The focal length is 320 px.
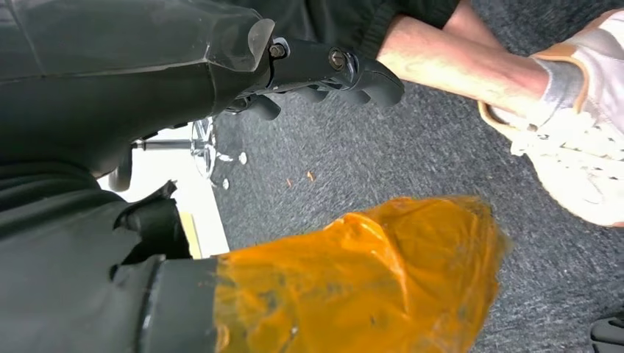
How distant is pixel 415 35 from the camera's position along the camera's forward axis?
335 mm

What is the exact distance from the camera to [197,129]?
1.18 metres

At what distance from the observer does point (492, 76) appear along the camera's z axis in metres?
0.32
